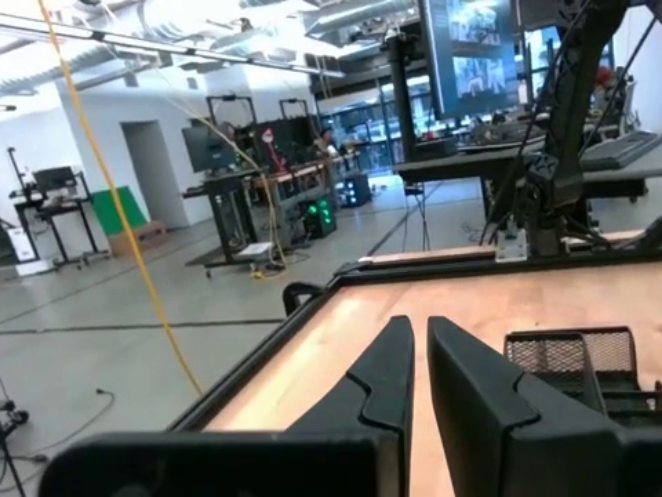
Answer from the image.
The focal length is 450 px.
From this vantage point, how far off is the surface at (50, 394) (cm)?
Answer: About 279.5 cm
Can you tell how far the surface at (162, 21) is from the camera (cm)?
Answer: About 488.4 cm
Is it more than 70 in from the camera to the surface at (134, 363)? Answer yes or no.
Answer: Yes
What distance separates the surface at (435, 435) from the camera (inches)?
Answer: About 15.2 in
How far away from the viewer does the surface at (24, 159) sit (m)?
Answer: About 5.689 m
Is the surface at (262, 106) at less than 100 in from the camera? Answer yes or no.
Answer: No
